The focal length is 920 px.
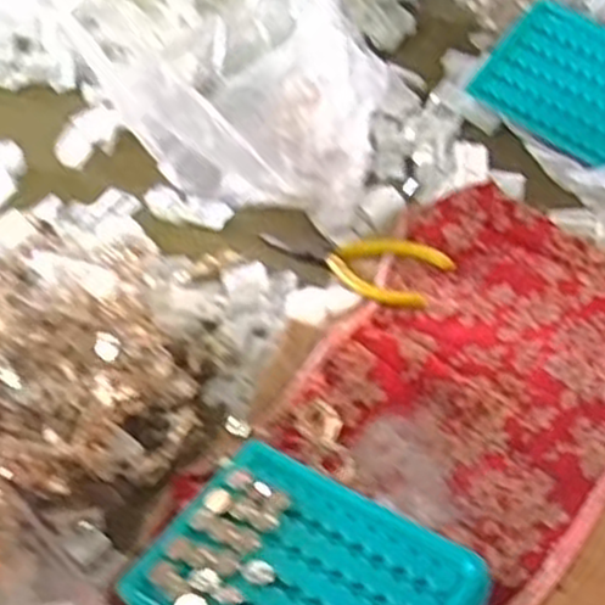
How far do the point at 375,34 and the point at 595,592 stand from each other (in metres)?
0.504

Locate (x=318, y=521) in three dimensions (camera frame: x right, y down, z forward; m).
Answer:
(0.008, 0.101, 0.417)

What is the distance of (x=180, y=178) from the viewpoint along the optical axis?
2.059ft

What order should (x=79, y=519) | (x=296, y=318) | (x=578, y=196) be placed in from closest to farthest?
(x=79, y=519)
(x=296, y=318)
(x=578, y=196)

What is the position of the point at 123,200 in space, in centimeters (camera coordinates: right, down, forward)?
(-11.4, -6.5, 64.0)

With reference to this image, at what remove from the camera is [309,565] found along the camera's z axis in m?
0.402

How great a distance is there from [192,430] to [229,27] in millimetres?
316

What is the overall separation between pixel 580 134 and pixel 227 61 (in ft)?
0.814

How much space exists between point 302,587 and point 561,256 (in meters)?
0.277

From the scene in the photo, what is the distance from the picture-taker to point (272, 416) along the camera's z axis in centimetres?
49.0

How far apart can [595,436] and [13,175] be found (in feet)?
1.414

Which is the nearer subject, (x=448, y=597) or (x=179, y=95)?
(x=448, y=597)

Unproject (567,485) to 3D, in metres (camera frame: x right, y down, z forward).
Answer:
(0.134, 0.093, 0.446)

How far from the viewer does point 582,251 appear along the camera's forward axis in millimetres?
562

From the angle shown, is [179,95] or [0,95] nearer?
[179,95]

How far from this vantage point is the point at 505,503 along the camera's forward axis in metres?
0.445

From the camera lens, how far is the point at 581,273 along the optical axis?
0.552 meters

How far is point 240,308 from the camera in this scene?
1.833ft

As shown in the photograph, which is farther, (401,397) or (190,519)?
(401,397)

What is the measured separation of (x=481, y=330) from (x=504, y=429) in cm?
7.3

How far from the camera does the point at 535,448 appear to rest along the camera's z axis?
1.521 feet

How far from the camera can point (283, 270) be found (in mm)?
582

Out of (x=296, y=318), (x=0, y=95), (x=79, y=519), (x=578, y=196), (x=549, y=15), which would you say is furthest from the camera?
(x=0, y=95)
